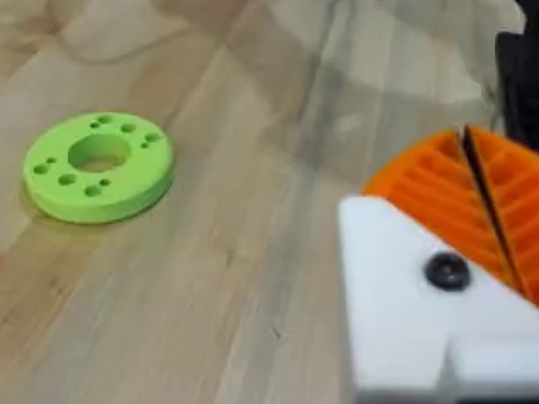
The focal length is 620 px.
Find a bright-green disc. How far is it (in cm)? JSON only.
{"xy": [99, 160], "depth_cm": 40.3}
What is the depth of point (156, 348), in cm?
30.3
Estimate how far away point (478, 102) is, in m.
0.500
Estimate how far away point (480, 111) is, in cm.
49.2
